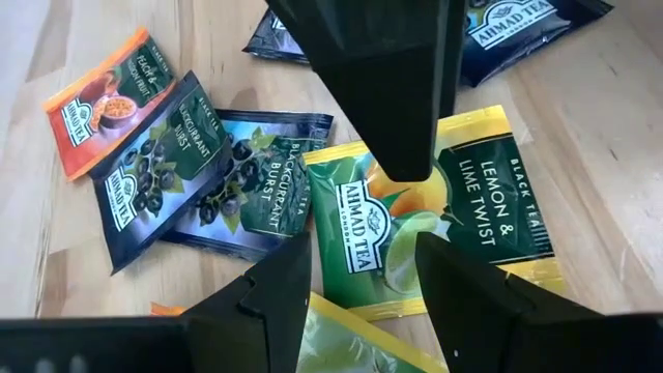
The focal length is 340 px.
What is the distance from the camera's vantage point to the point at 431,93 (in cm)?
7.8

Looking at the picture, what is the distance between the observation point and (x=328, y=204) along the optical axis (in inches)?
5.05

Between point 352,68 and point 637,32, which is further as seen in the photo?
point 637,32

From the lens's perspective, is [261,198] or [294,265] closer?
[294,265]

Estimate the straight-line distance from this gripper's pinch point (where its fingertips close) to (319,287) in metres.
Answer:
0.027

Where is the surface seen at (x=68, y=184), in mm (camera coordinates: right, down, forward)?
(-140, -1, 172)

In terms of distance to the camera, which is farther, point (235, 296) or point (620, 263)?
point (620, 263)

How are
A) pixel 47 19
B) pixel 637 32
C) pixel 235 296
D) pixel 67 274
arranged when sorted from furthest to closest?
pixel 47 19, pixel 67 274, pixel 637 32, pixel 235 296

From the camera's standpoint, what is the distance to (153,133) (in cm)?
16.0

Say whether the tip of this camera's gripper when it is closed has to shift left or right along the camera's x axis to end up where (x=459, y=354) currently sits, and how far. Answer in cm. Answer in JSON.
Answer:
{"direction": "right", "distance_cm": 1.8}

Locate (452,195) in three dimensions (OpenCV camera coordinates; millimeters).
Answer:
(41, 3, 119)

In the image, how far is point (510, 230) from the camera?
11.1 cm

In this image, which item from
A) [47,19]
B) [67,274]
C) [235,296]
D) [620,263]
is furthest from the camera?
[47,19]

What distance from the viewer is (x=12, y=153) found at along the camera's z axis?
19.3cm

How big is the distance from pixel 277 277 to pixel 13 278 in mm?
169

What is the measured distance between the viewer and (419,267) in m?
0.102

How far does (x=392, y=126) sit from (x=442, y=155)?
0.045 m

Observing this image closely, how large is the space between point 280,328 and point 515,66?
0.423ft

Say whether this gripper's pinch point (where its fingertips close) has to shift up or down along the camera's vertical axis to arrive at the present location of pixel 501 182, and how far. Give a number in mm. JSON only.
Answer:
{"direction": "up", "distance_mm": 20}

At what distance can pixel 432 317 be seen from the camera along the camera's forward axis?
3.62 inches

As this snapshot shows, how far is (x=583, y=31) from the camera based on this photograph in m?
0.129

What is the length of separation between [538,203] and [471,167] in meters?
0.025

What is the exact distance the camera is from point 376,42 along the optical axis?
0.240 ft

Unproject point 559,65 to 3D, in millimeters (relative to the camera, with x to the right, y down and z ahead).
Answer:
(85, -47, 127)

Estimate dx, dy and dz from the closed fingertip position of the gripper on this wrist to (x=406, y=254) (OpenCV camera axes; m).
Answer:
(0.013, 0.005, 0.007)

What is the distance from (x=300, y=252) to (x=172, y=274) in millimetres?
80

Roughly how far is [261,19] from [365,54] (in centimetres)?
12.4
